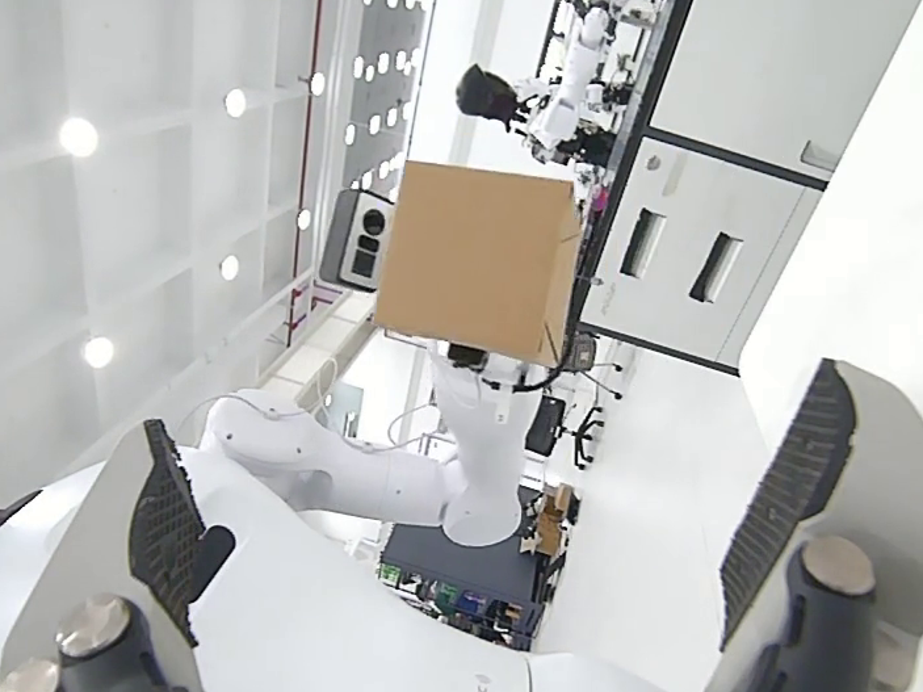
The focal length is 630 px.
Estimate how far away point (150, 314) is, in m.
5.077
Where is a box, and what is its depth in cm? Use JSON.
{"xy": [482, 251], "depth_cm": 28.3}
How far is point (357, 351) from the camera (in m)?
6.348
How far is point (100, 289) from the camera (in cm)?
454.5
